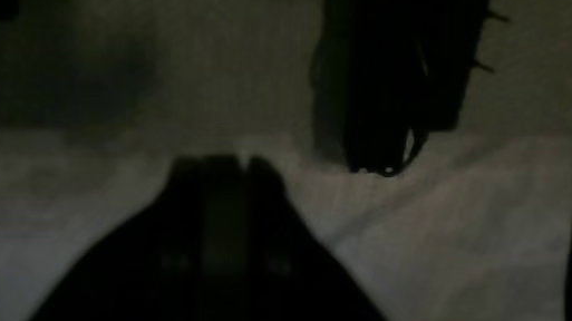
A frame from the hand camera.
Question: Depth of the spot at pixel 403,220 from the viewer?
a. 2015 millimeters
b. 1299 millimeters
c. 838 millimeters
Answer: c

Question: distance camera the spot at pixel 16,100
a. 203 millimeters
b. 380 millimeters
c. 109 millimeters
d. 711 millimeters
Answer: d

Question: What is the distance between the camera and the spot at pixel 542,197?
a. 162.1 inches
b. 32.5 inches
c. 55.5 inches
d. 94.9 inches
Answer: b

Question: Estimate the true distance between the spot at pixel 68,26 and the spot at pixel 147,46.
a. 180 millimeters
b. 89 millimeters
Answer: b

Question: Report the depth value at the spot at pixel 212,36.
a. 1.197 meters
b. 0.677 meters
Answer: b

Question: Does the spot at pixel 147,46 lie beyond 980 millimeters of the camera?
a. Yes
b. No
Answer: b

